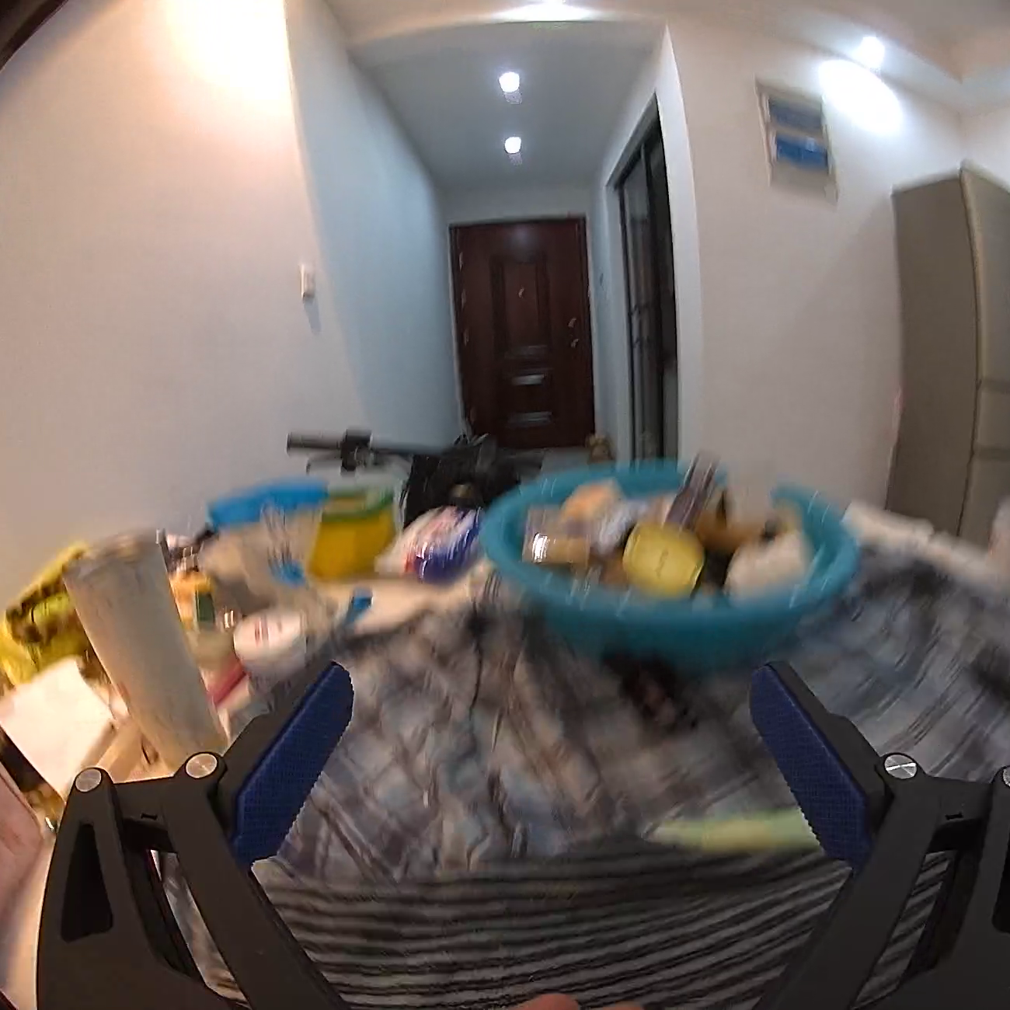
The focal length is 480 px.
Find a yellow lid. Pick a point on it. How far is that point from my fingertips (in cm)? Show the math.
Where the fingertips would meet: pixel (551, 649), depth ≈ 13.1 cm
Yellow lid: pixel (663, 558), depth ≈ 34.2 cm
Ahead = object depth - fingertip depth = 34.2 - 13.1 = 21.1 cm
Right of the fingertips ≈ 8.1 cm
Down from the fingertips ≈ -1.0 cm
Straight-line distance = sqrt(ahead^2 + right^2 + down^2) = sqrt(21.1^2 + 8.1^2 + (-1.0)^2) = 22.6 cm
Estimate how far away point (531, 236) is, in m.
3.601
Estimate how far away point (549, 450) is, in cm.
429.3
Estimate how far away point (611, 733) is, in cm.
30.6
